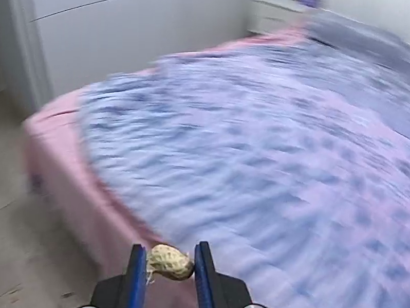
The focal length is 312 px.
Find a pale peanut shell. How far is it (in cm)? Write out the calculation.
Position in the image: (170, 262)
Edge pixels: (169, 279), (170, 246)
Span in the image = sqrt((170 - 169)**2 + (279 - 246)**2) = 33 px
True span ~ 1.4 cm
Depth = focal length * true span / span in the image = 312 * 1.4 / 33 = 13.2 cm
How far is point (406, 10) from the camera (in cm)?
125.7
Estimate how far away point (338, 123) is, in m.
0.82
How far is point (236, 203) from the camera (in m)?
0.59
